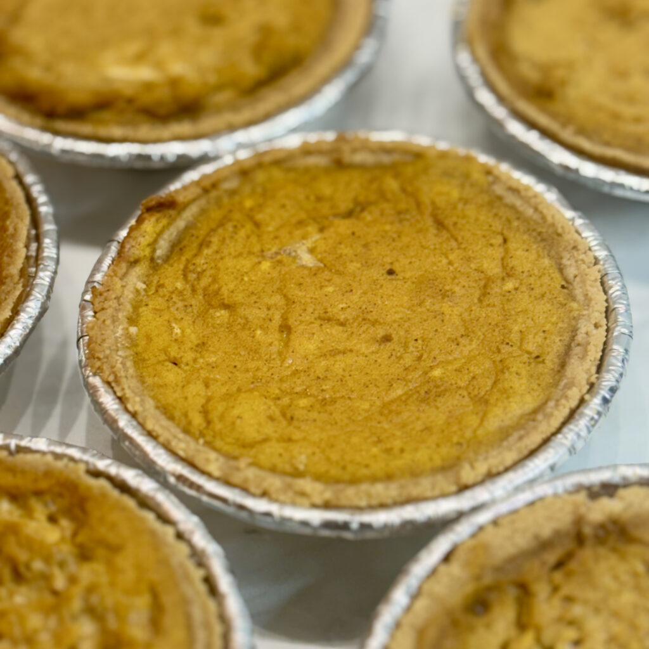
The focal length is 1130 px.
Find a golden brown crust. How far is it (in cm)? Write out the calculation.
Location: (309, 488)
Edge pixels: (87, 328), (597, 348)
Size in the image = √((597 - 87)² + (348 - 328)²) = 510 px
True size ≈ 11.9 cm
Depth = focal length · true size / size in the image = 1130 · 11.9 / 510 = 26.4 cm
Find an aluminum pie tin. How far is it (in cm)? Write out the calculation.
Location: (393, 513)
Edge pixels: (112, 427), (626, 360)
Size in the image = √((626 - 112)² + (427 - 360)²) = 518 px
True size ≈ 11.4 cm
Depth = focal length · true size / size in the image = 1130 · 11.4 / 518 = 24.9 cm
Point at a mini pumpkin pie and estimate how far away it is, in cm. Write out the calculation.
Location: (352, 324)
Edge pixels: (87, 327), (601, 320)
Size in the image = √((601 - 87)² + (327 - 320)²) = 514 px
True size ≈ 12.4 cm
Depth = focal length · true size / size in the image = 1130 · 12.4 / 514 = 27.3 cm
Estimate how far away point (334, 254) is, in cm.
28.5
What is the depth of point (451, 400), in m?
0.26
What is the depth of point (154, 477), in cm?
25.1
